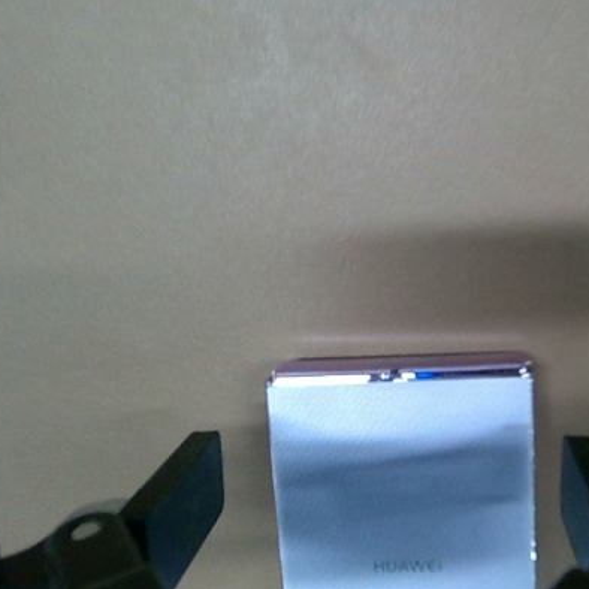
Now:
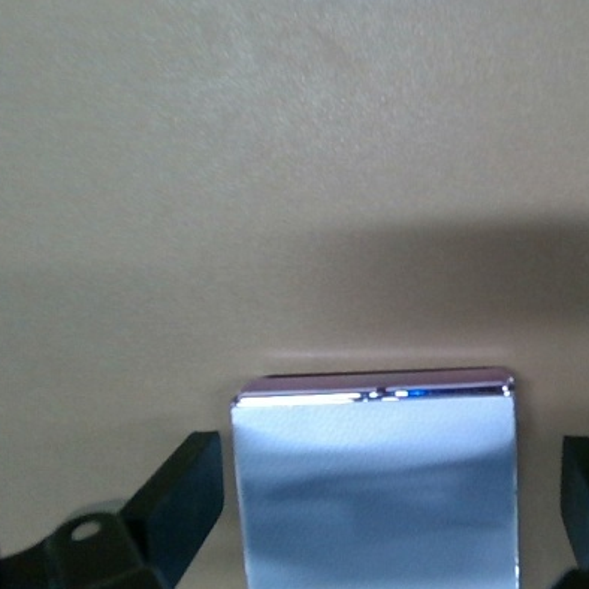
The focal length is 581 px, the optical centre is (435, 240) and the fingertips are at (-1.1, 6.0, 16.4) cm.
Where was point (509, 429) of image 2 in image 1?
[526, 409]
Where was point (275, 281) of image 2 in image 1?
[306, 269]
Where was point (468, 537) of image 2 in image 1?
[487, 514]
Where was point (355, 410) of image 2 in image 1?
[382, 390]
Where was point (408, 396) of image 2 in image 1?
[432, 377]
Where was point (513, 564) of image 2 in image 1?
[529, 541]
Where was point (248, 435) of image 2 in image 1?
[283, 413]
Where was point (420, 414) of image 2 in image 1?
[444, 394]
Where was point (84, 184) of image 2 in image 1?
[128, 178]
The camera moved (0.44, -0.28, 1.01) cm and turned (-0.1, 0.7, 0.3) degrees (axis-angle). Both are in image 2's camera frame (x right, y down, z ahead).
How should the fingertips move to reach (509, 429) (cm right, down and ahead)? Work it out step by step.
Match in image 1: (526, 409)
Lens distortion: small
Without the rotation = (526, 409) rotated by (0.1, -0.7, -0.3) degrees = (520, 407)
Shift in y = 407 − 429 = -22 px
Pixels from centre = 407 − 240 = 167 px
Depth = (focal length × move down − pixels from centre × move ahead) ÷ shift = (581 × (-0.28) − 167 × 1.01) ÷ (-22) = (-162.68 − 168.67) ÷ (-22) = -331.35 ÷ (-22) = 15.1 cm
Right of the camera = (x − centre x) × depth ÷ focal length = (509 − 435) × 15.1 ÷ 581 = 1.9 cm
Down from the camera = (y − centre y) × depth ÷ focal length = (429 − 240) × 15.1 ÷ 581 = 4.9 cm
Offset = (right, down, depth) − fingertips = (1.9, 4.9, 15.1) − (-1.1, 6.0, 16.4) = (3.0, -1.1, -1.3) cm
Would the fingertips close on that exact spot? maybe
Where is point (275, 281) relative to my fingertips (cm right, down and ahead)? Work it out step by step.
Match in image 1: (306, 269)
Lens distortion: small
Without the rotation = (306, 269) rotated by (0.1, -0.7, -0.3) degrees = (299, 269)
Shift in x = 299 − 275 = 24 px
Pixels from centre = 299 − 435 = -136 px
Depth = (focal length × move right − pixels from centre × move ahead) ÷ shift = (581 × 0.44 − (-136) × 1.01) ÷ 24 = (255.64 − (-137.36)) ÷ 24 = 393 ÷ 24 = 16.4 cm
Right of the camera = (x − centre x) × depth ÷ focal length = (275 − 435) × 16.4 ÷ 581 = -4.5 cm
Down from the camera = (y − centre y) × depth ÷ focal length = (281 − 240) × 16.4 ÷ 581 = 1.2 cm
Offset = (right, down, depth) − fingertips = (-4.5, 1.2, 16.4) − (-1.1, 6.0, 16.4) = (-3.4, -4.8, 0.0) cm
Would the fingertips close on that exact spot? no
